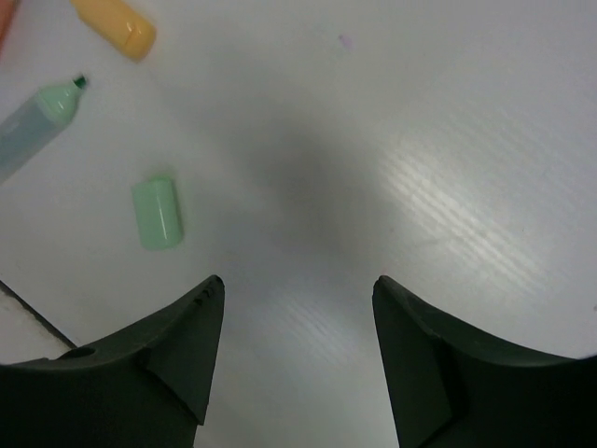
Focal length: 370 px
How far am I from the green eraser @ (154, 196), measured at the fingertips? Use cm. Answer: About 11.2 centimeters from the green eraser @ (154, 196).
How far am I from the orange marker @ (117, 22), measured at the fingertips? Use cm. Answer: About 17.3 centimeters from the orange marker @ (117, 22).
